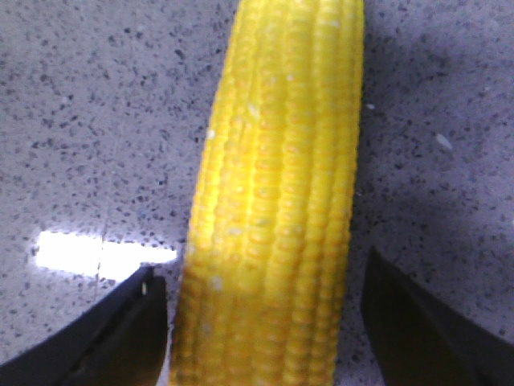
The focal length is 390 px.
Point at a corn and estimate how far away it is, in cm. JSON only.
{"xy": [263, 291], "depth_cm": 10.7}
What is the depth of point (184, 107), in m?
0.153
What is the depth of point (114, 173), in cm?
15.3
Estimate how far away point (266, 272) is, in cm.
10.8
